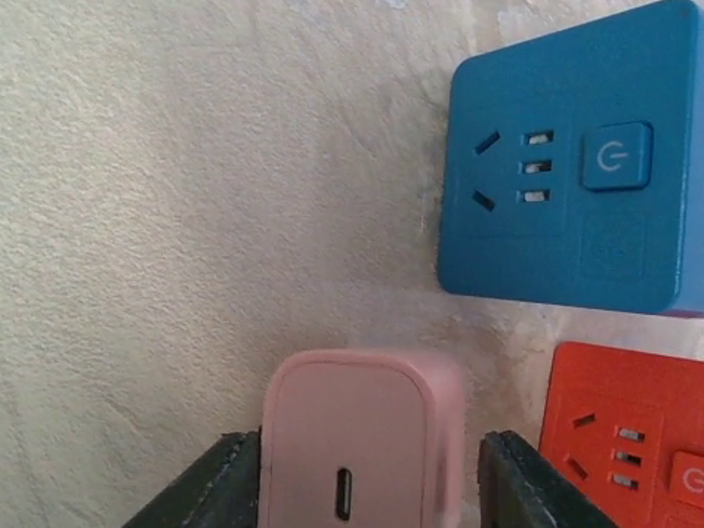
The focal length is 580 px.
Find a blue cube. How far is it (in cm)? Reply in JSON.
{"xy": [618, 156], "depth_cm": 10.9}
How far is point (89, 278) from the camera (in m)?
0.10
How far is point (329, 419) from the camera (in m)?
0.09
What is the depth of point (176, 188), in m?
0.10
